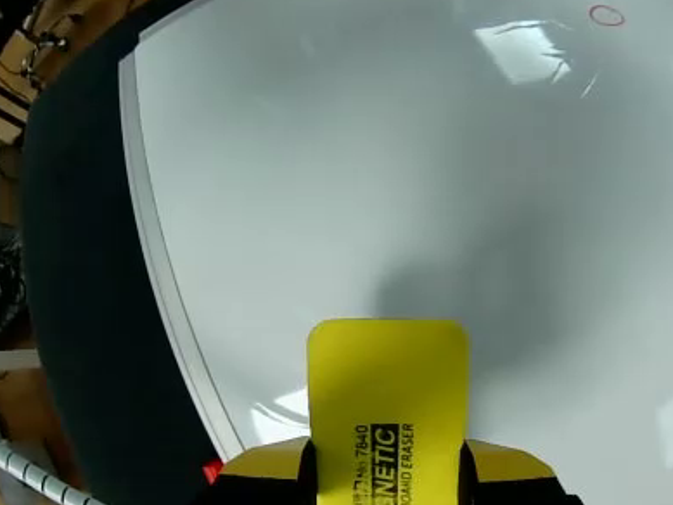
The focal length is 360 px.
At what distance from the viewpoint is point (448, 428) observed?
88mm

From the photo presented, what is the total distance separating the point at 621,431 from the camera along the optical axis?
0.465 ft

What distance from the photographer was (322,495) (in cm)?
8.6

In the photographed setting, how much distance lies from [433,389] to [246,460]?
0.05 metres

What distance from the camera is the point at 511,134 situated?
0.601ft

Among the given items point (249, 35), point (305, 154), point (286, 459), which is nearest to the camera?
point (286, 459)

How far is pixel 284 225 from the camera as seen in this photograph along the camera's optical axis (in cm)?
19.4

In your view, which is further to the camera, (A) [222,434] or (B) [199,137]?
(B) [199,137]

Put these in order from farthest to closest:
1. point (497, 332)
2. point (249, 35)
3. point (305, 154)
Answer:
point (249, 35), point (305, 154), point (497, 332)

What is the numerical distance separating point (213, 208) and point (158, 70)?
0.466ft

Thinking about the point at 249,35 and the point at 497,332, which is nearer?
the point at 497,332

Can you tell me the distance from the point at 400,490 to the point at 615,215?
18.8cm

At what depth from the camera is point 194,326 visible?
193mm

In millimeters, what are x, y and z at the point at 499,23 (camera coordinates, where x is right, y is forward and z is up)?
(105, 199, 163)

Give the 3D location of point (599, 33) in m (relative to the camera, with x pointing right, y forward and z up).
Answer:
(0.189, 0.187, 0.177)

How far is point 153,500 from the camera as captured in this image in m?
0.18

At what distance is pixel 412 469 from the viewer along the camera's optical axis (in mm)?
86

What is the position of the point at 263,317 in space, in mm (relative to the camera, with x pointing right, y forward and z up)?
(-39, 187, -33)

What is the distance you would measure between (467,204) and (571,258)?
0.07 metres

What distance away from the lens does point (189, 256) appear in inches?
7.90

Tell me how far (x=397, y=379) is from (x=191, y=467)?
0.17 meters

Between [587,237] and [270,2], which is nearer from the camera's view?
[587,237]
